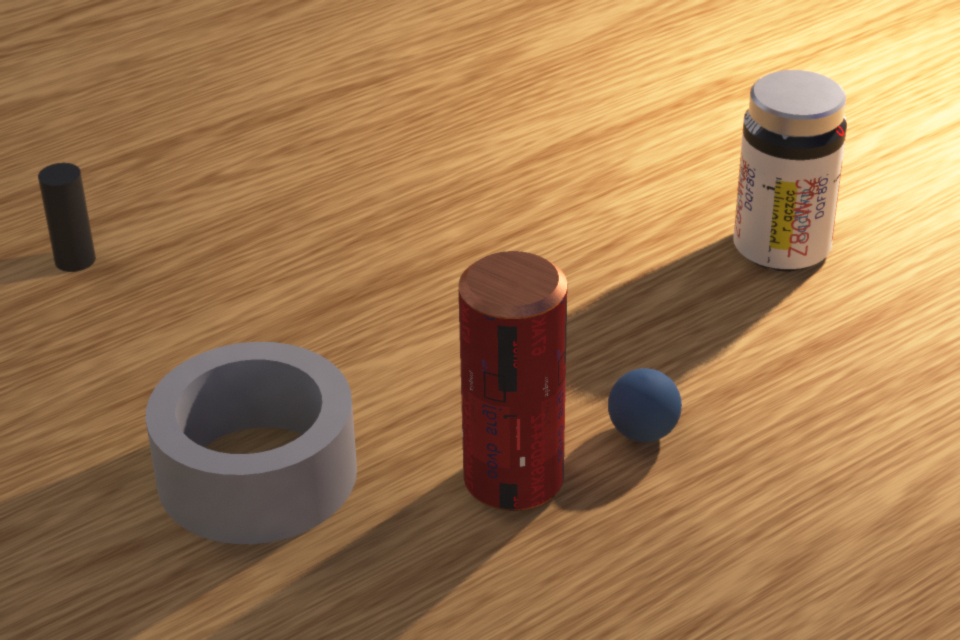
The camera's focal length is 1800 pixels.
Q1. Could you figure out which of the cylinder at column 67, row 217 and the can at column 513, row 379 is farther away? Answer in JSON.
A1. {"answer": "cylinder"}

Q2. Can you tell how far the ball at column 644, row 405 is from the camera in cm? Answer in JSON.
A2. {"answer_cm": 95.5}

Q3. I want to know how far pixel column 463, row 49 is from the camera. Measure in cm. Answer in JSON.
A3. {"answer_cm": 132.9}

